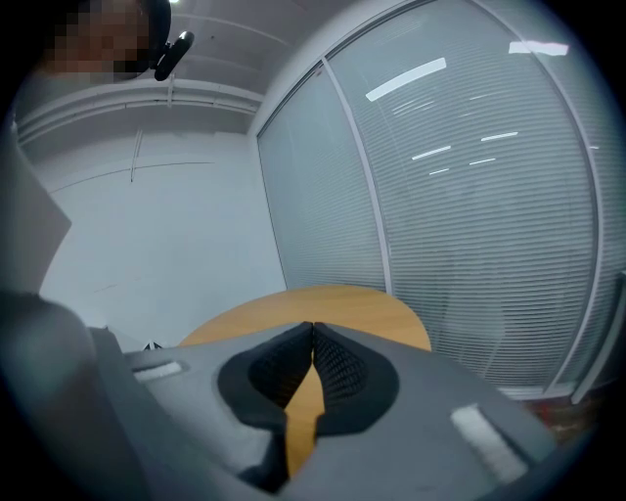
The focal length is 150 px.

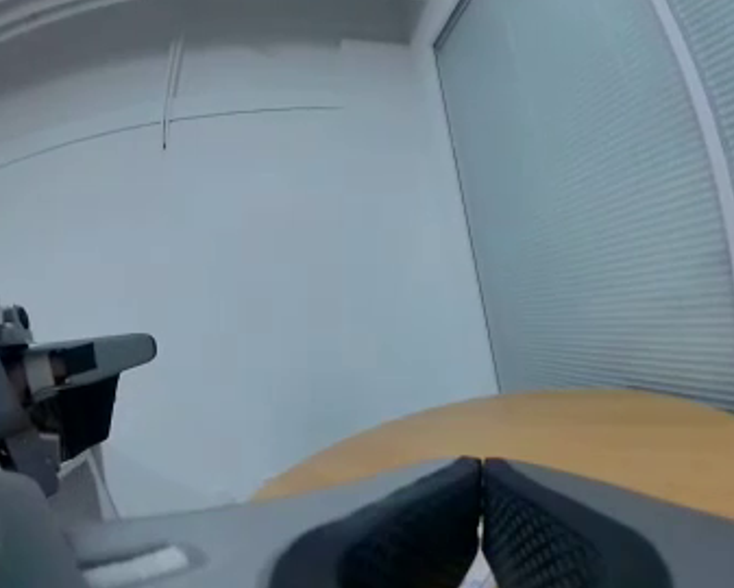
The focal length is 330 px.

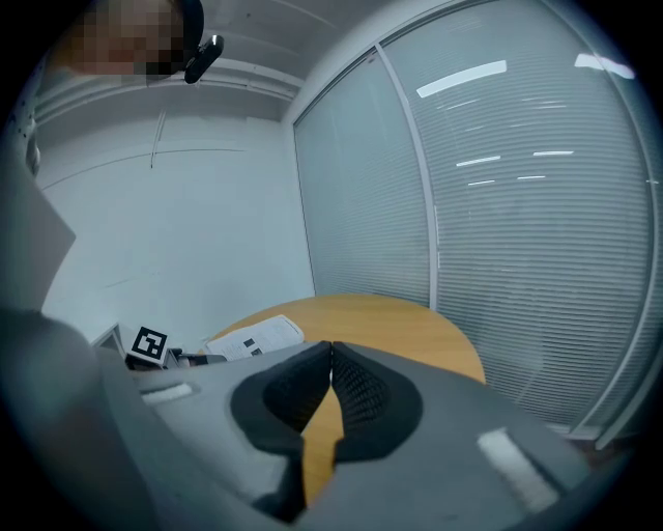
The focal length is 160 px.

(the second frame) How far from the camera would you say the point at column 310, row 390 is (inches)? 60.9
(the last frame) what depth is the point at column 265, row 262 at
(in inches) 57.8
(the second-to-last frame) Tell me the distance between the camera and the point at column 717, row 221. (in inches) 15.8
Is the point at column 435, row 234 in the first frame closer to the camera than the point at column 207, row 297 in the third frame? yep
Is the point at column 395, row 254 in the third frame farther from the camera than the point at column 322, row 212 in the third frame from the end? nope
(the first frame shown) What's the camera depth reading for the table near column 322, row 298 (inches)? 29.6
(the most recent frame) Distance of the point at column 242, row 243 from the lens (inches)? 52.8
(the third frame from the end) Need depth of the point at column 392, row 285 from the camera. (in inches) 28.8
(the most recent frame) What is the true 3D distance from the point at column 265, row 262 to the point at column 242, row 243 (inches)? 11.4
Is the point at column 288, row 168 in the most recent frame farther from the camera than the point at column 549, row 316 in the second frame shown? yep
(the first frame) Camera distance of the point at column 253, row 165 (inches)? 62.5
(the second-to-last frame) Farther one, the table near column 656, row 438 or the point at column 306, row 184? point at column 306, row 184
